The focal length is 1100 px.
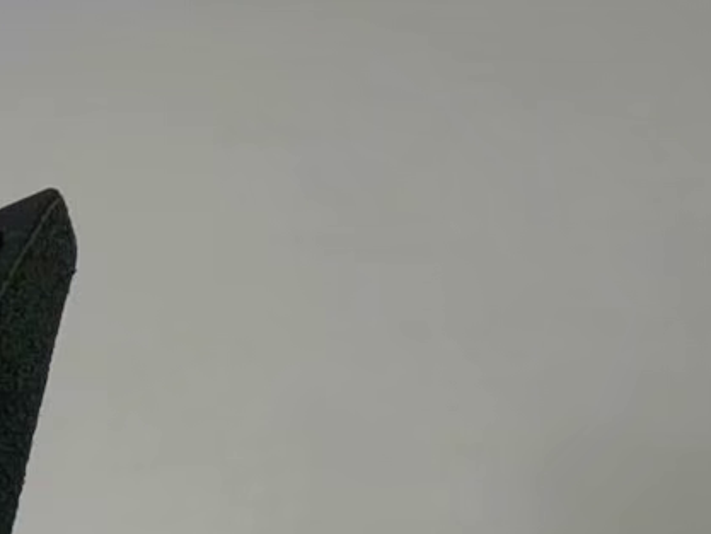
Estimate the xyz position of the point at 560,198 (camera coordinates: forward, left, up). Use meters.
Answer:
(0.311, -0.059, 0.020)

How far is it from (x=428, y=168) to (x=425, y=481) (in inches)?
4.31

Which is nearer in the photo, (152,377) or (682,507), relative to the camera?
(682,507)

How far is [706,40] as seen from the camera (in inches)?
14.07

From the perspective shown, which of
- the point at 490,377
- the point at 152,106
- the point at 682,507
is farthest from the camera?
the point at 152,106

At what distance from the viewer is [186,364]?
0.283 m

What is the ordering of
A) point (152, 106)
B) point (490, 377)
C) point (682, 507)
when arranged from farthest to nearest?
point (152, 106), point (490, 377), point (682, 507)

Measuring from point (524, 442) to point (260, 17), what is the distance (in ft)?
0.664

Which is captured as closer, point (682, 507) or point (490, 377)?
point (682, 507)

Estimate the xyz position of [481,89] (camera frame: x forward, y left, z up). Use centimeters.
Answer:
(35.1, -4.1, 5.7)

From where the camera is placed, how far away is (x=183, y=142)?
13.69 inches

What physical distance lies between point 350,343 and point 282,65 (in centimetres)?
12.6

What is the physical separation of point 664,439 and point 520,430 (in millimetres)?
33

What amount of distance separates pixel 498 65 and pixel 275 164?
3.27 inches

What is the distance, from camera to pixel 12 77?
38.1 centimetres

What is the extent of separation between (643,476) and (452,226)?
0.311 feet

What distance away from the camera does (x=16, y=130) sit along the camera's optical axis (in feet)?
1.183

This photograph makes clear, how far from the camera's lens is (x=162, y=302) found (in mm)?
299

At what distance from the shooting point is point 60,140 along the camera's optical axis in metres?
0.354

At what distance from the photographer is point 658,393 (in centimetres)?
26.0

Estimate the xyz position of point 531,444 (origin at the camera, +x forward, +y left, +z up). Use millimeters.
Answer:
(255, -41, -41)

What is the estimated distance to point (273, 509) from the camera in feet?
0.819
